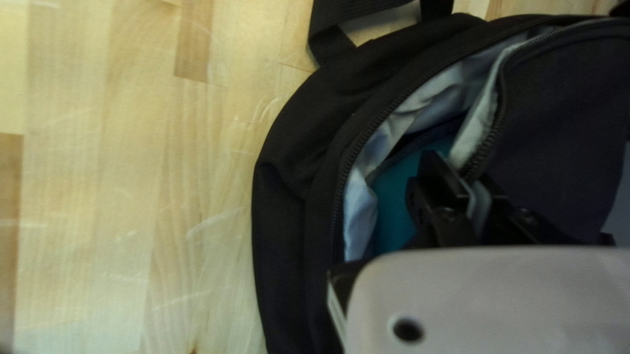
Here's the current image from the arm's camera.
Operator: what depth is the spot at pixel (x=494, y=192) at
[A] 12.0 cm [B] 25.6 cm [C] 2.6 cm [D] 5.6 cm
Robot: A
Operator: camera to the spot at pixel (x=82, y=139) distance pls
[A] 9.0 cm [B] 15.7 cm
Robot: B
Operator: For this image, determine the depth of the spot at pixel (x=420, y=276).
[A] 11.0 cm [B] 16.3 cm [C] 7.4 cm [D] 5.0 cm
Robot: C
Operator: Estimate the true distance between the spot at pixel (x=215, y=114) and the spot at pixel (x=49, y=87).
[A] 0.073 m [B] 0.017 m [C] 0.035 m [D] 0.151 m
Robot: A
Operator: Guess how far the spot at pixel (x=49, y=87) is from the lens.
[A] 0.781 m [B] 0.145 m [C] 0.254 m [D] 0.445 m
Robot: B
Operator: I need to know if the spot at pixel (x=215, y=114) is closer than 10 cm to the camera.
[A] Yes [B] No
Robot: B
